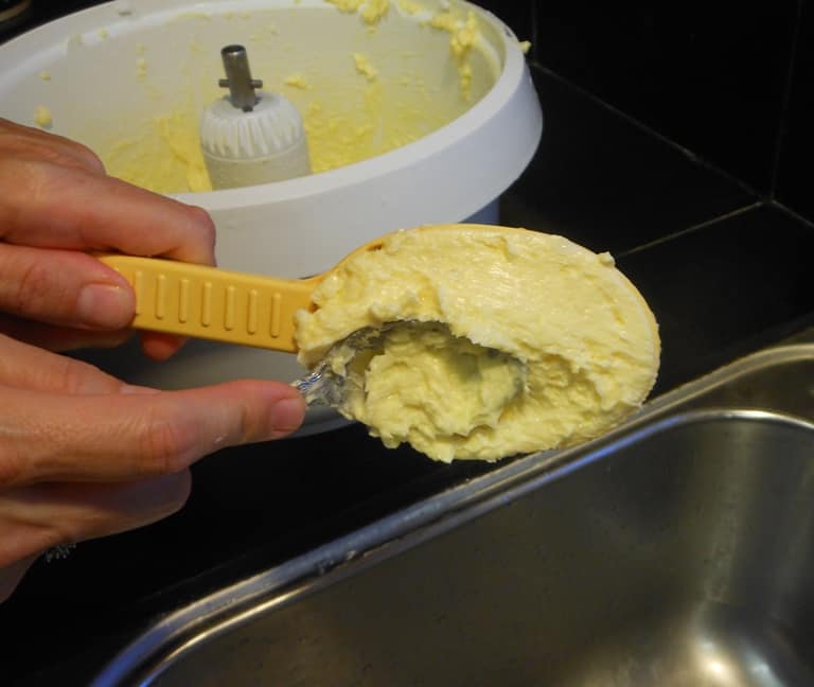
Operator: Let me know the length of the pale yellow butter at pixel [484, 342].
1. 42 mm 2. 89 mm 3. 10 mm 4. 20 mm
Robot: 2. 89 mm
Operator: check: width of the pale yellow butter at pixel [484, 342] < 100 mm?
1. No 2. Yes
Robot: 2. Yes
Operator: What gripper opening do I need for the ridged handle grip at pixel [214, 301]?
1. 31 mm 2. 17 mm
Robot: 2. 17 mm
